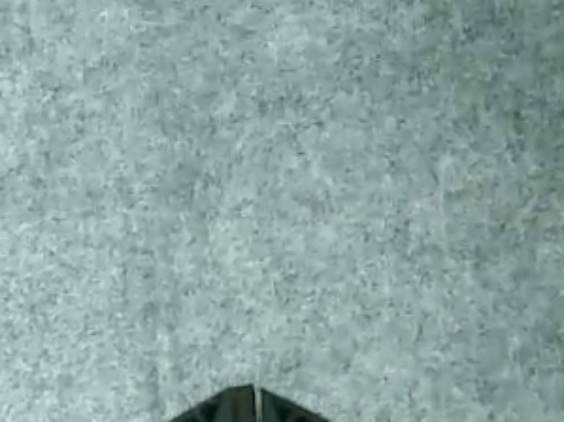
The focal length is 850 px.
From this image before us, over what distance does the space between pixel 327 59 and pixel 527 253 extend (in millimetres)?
82

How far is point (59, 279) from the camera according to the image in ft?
0.866

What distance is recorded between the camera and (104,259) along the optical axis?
0.859ft

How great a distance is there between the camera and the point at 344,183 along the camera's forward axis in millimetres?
253

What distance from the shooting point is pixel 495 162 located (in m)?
0.248

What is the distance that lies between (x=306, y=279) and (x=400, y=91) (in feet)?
0.204

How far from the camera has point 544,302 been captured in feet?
0.815

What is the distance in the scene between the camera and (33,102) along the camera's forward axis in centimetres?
26.2

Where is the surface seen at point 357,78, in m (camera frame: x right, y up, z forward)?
(0.022, 0.039, 0.252)

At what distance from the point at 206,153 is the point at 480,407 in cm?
11.2

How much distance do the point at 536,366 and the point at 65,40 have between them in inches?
6.73

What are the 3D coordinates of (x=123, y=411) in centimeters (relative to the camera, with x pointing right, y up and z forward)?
(-5.0, -6.3, 26.4)

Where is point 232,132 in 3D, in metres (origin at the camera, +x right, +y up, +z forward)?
(-0.015, 0.023, 0.256)

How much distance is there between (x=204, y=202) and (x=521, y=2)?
108 millimetres

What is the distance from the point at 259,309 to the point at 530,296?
0.081 metres

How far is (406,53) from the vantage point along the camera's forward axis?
25.0 centimetres

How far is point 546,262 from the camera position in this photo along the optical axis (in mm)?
248

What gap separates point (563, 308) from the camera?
24.8 cm
